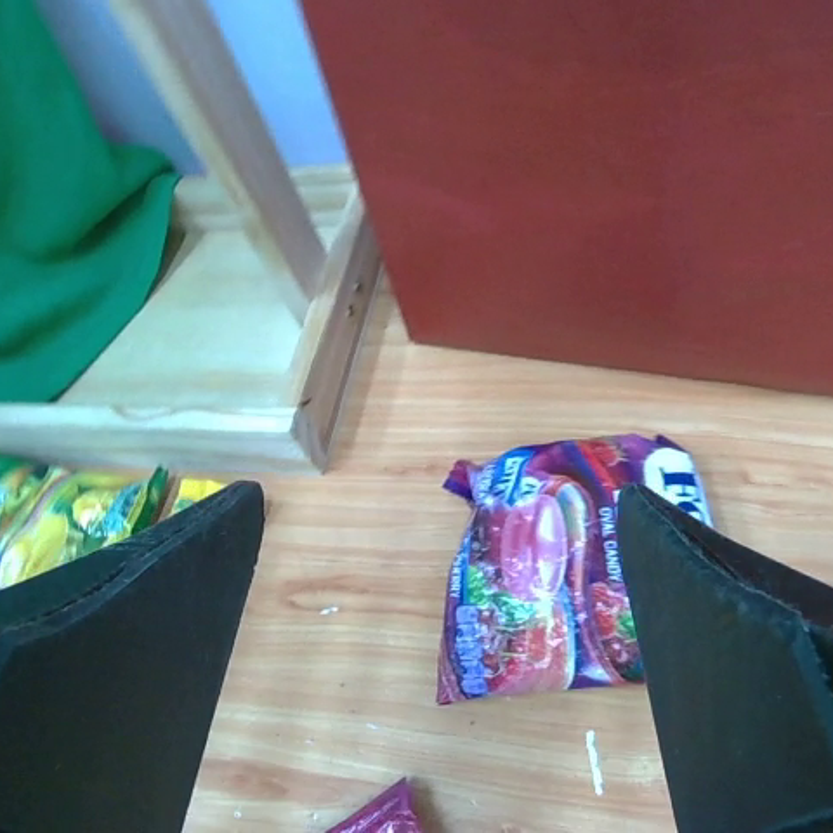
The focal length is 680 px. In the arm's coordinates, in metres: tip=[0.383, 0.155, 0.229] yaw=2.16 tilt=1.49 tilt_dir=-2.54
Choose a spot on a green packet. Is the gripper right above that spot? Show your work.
Green packet: at (21, 519)
Where the gripper would land: (537, 712)
Gap right in the image ≈ -0.300 m
Gap up in the image ≈ 0.111 m
Image right, in the arm's axes = (cos(yaw), sin(yaw)) = (cos(2.16), sin(2.16)) = (-0.556, 0.831)
Image up, in the arm's axes = (-sin(yaw), cos(yaw)) = (-0.831, -0.556)
Move = gap right · image right + gap up · image up = -0.300 · (-0.556, 0.831) + 0.111 · (-0.831, -0.556) = (0.075, -0.311) m
Target = tip + move = (0.383, 0.155) + (0.075, -0.311) = (0.458, -0.156) m
Length of the move = √(0.075² + (-0.311)²) = 0.320 m
Lined up (within 0.02 m)? 0.320 ≥ 0.02, so no
